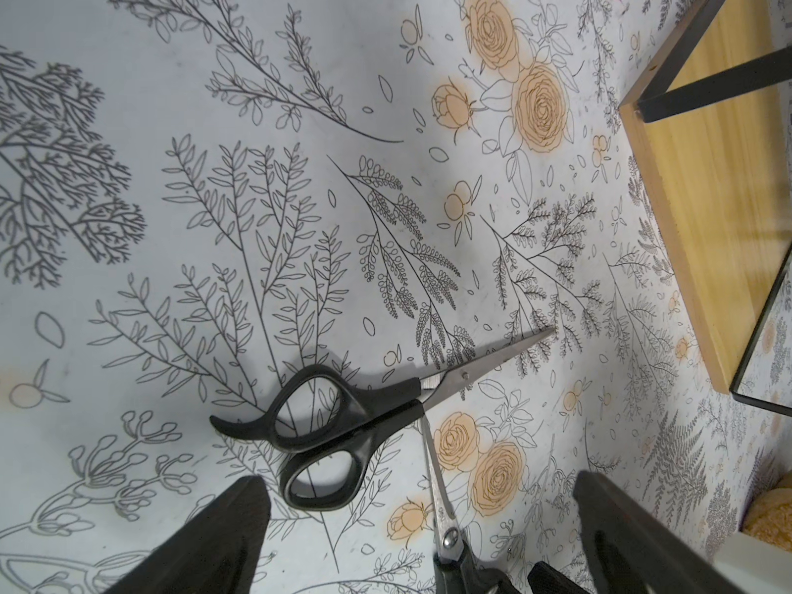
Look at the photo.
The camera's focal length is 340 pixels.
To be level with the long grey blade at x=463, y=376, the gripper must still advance 0.06 m.
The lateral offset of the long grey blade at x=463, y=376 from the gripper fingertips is 0.02 m right.
